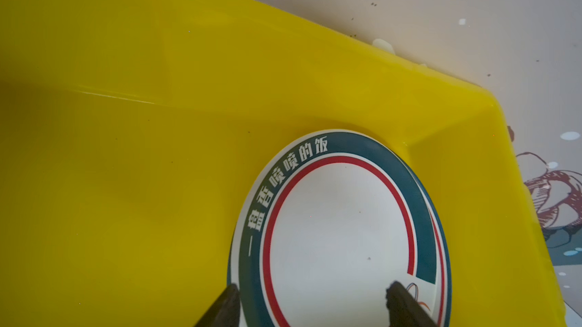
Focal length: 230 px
<question>Give the straight-line distance between the yellow plastic bin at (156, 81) and the tool tip.</question>
<answer>approx. 15.0 centimeters</answer>
